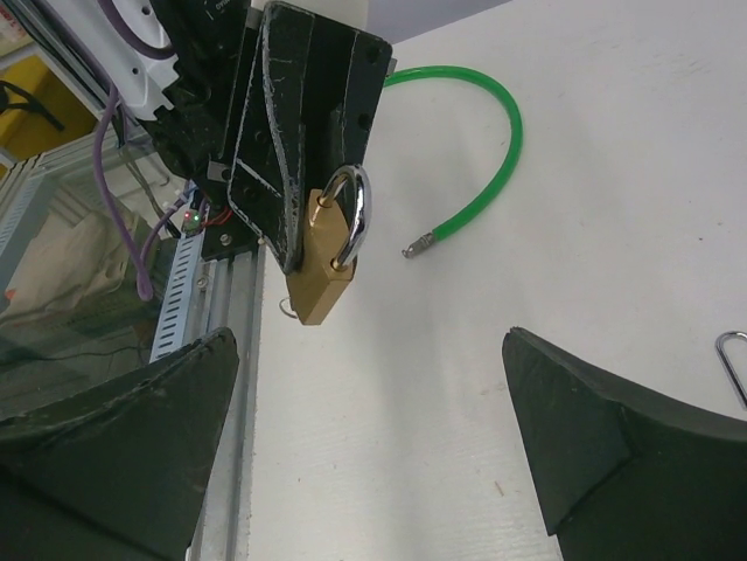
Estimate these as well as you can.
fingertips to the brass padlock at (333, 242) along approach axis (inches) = 2
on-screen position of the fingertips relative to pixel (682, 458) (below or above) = above
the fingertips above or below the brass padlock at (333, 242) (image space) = below
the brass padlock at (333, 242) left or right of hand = left
